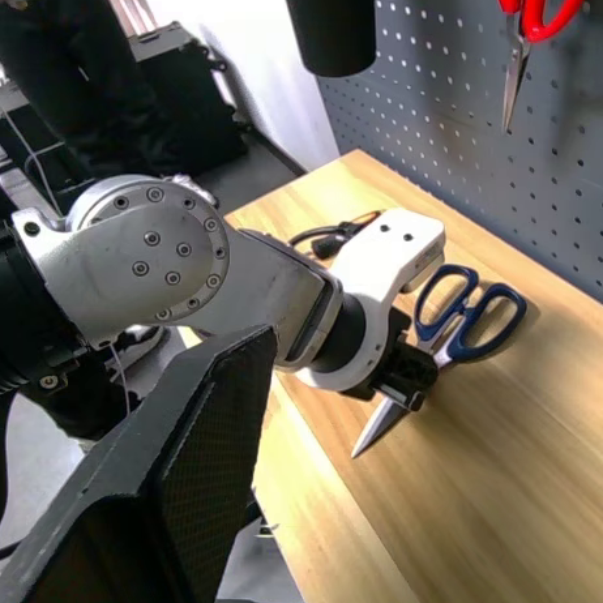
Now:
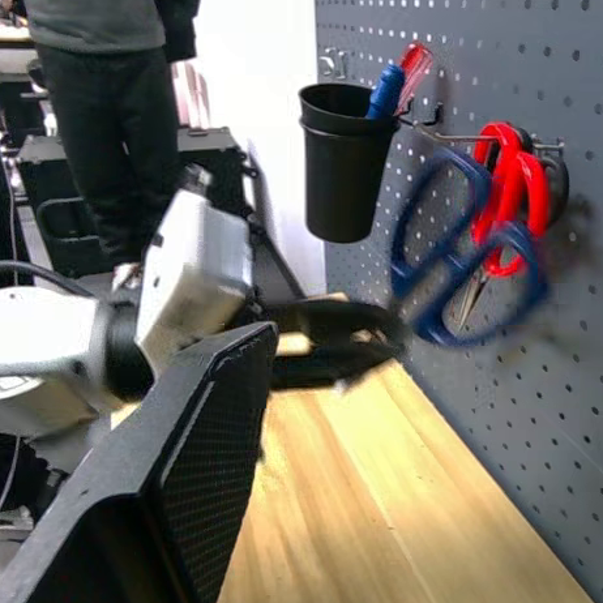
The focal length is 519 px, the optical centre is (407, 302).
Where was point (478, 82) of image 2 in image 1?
out of view
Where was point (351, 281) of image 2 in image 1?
[364, 133]
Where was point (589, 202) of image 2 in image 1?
out of view
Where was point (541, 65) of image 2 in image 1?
out of view
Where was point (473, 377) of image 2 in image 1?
[526, 185]
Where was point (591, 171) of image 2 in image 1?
out of view
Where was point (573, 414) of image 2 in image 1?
out of view
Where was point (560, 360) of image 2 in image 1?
out of view
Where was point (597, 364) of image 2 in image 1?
out of view
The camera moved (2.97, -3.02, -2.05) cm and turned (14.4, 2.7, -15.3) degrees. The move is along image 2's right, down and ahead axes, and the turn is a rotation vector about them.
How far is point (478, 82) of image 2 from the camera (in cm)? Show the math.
In image 1: out of view, so can't triangulate
Depth ≈ 37.7 cm
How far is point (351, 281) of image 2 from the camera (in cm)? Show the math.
In image 1: (364, 133)
Lens distortion: small
Corrected for the turn = (364, 133) rotated by (-14.4, -2.7, 15.3) degrees = (369, 259)
Shift in y = 259 - 281 = -22 px
Pixels from centre = 259 - 302 = -43 px
Depth = (focal length * move down - pixels from centre * move ahead) / shift = (519 * (-3.02) - (-43) * (-2.05)) / (-22) = (-1567.38 - 88.15) / (-22) = -1655.53 / (-22) = 75.3 cm
